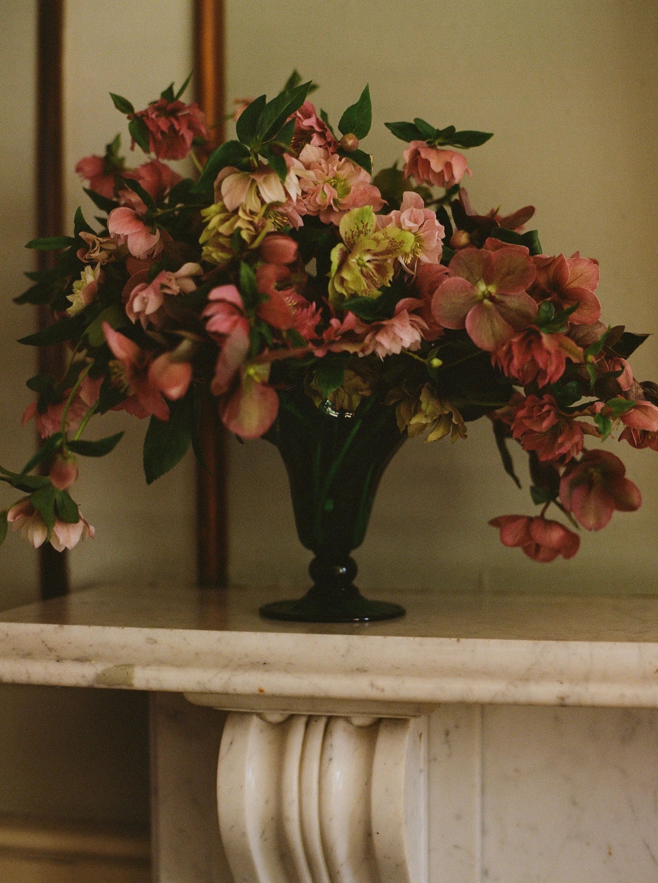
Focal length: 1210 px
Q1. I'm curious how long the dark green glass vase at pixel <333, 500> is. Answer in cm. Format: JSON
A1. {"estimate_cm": 17.0}

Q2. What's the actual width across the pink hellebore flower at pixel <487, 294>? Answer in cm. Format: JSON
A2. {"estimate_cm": 6.9}

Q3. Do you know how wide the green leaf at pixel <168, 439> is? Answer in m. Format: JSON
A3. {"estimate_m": 0.030}

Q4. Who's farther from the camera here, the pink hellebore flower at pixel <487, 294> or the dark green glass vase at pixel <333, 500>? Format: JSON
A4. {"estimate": "dark green glass vase"}

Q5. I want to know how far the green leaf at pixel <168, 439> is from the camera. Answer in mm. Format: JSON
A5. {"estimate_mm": 821}

